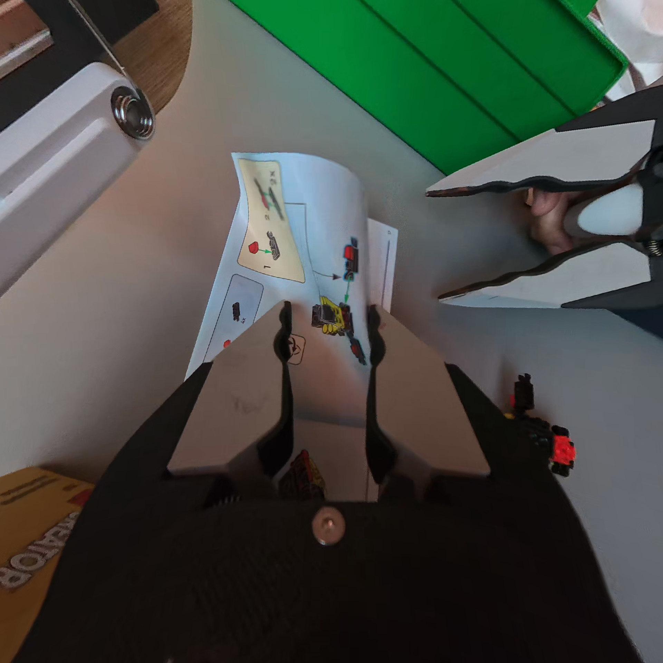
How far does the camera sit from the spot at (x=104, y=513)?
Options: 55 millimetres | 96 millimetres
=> 55 millimetres
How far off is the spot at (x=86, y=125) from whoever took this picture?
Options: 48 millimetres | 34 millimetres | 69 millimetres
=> 69 millimetres
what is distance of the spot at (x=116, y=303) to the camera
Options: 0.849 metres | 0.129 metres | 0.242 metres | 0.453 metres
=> 0.129 metres
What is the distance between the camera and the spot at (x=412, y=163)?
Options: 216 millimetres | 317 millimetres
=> 216 millimetres
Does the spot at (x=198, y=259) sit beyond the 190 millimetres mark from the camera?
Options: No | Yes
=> No
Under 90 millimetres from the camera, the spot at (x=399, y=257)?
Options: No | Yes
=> No
